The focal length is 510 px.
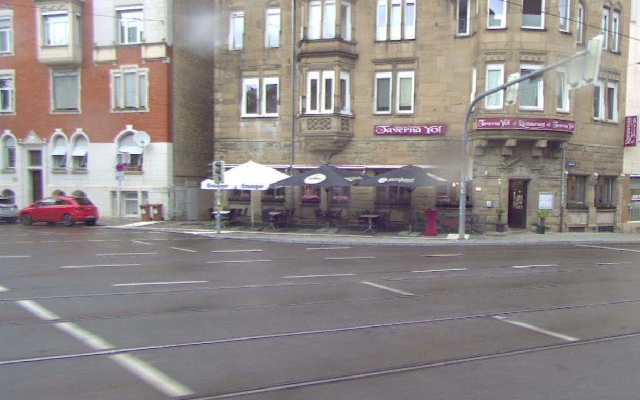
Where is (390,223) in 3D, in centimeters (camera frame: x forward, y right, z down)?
(2516, 350, 115)

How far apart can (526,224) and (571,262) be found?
11915 millimetres

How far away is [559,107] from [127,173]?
77.3 ft

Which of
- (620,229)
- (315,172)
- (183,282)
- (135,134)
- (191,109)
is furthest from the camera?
(191,109)

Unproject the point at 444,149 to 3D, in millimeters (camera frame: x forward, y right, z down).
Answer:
(24710, 6062, -2363)

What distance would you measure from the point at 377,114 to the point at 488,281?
1703 centimetres

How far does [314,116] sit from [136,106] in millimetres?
11110

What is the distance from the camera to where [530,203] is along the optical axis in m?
24.0

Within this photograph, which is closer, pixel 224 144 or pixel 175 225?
pixel 175 225

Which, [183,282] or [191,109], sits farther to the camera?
[191,109]

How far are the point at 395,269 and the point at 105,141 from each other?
25.2 m

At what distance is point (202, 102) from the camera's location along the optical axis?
3336 cm

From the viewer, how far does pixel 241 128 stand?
28.2 m

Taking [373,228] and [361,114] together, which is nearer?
[373,228]

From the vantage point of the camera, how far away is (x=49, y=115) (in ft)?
106

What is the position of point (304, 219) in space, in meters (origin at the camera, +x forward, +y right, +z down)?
(27.06, -0.81, 1.00)

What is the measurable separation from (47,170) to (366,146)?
2010 cm

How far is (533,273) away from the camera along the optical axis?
10.6 metres

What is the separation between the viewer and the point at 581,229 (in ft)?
83.4

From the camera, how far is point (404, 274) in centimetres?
997

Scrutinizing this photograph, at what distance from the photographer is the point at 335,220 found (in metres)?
25.8

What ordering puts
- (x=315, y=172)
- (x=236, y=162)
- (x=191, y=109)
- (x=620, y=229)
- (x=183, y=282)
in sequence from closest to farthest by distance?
(x=183, y=282), (x=315, y=172), (x=236, y=162), (x=620, y=229), (x=191, y=109)

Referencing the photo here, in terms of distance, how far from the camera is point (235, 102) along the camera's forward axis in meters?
28.2
